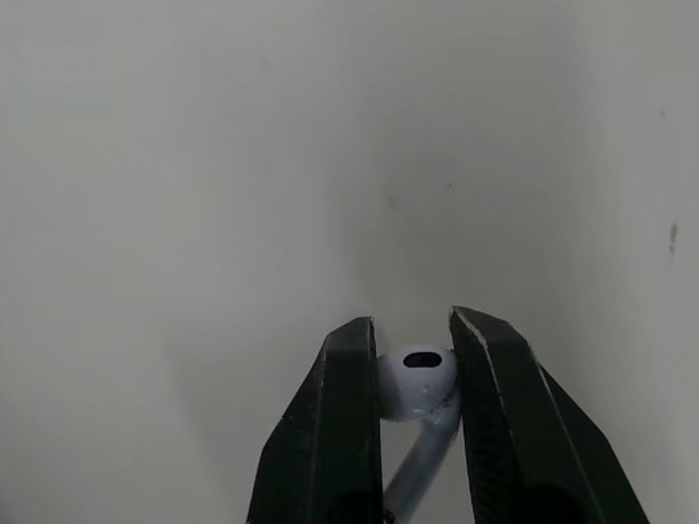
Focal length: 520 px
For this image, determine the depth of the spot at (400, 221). Around 109 mm
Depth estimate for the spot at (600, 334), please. Around 110 mm
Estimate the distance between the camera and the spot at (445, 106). Around 104 mm
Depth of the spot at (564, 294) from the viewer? Around 109 mm
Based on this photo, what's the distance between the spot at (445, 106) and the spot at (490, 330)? Around 48 mm
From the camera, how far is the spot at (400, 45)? Around 102 mm
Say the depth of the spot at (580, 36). Around 100 mm
